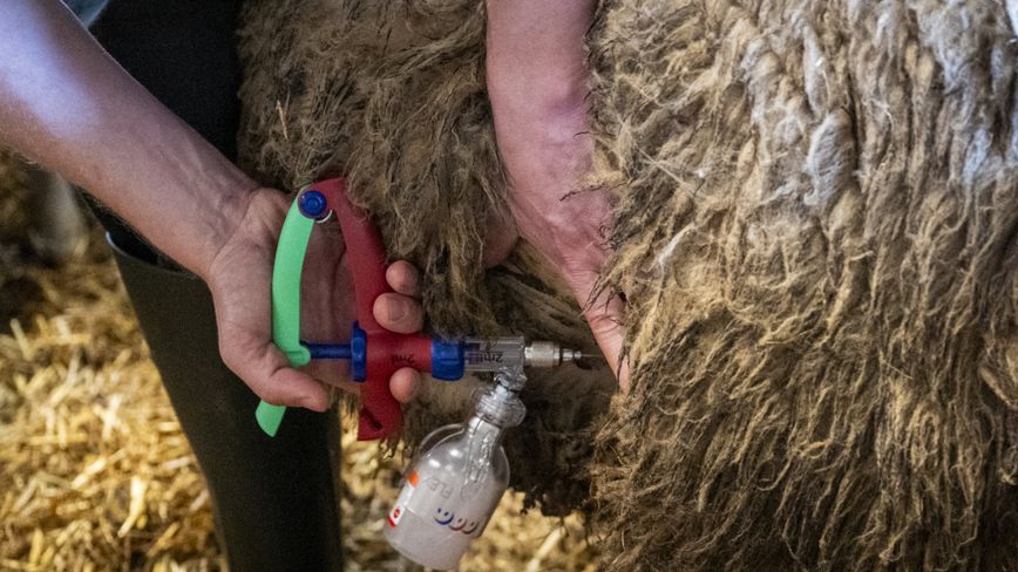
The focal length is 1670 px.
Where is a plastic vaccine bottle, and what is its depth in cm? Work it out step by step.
Position in the image: (456, 481)
Edges: (413, 560), (521, 370)
Size in the image = √((521 − 413)² + (560 − 370)²) = 219 px
Real size ≈ 10.9 cm
Depth = focal length × real size / size in the image = 1670 × 10.9 / 219 = 83.1 cm
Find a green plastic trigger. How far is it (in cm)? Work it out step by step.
Position in the image: (287, 302)
Edges: (273, 434), (297, 195)
Size in the image = √((297 − 273)² + (434 − 195)²) = 240 px
Real size ≈ 12.1 cm
Depth = focal length × real size / size in the image = 1670 × 12.1 / 240 = 84.2 cm
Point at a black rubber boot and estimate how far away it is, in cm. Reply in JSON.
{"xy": [250, 468], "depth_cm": 99.9}
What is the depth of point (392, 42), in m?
0.84
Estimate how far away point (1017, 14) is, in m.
0.68
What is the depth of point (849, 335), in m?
0.71
